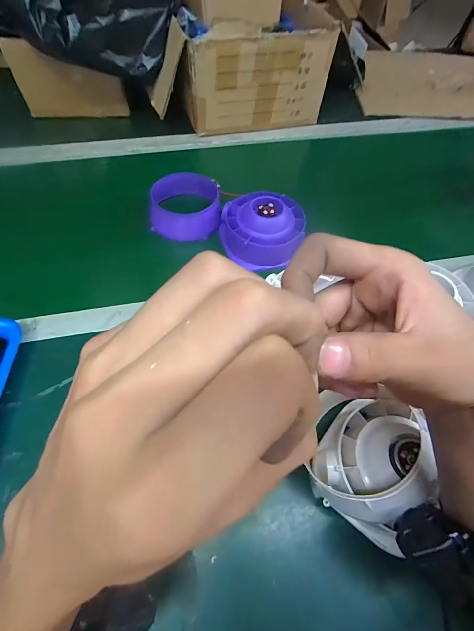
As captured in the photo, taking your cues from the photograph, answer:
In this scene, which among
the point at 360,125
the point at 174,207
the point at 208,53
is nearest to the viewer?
the point at 174,207

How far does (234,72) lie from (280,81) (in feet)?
0.33

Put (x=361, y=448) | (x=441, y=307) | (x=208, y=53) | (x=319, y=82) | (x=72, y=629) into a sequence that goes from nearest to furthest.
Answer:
1. (x=441, y=307)
2. (x=72, y=629)
3. (x=361, y=448)
4. (x=208, y=53)
5. (x=319, y=82)

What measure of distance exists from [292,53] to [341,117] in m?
0.20

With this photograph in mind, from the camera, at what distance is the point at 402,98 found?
2.830 feet

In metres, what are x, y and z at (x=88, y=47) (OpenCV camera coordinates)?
(-0.256, -0.460, 0.547)

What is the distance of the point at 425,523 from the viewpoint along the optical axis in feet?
0.77

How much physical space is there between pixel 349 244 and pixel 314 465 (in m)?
0.28

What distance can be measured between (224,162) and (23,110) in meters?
0.46

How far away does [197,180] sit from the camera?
1.750 ft

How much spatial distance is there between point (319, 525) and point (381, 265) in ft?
0.97

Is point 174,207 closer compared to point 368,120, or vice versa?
point 174,207

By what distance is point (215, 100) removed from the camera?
651 mm

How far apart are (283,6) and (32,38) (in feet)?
1.67

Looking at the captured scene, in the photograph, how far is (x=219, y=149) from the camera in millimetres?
720

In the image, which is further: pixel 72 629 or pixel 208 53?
pixel 208 53

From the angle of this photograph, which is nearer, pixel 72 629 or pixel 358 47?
pixel 72 629

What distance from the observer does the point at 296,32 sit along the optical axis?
0.60 metres

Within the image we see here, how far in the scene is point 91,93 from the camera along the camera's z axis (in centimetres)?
67.6

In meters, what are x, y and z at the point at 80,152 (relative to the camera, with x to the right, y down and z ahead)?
(-0.315, -0.327, 0.633)

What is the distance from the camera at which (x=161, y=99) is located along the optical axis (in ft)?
2.10

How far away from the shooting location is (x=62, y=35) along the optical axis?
20.66 inches

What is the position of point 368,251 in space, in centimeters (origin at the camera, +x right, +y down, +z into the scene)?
(6.3, -3.0, 15.4)
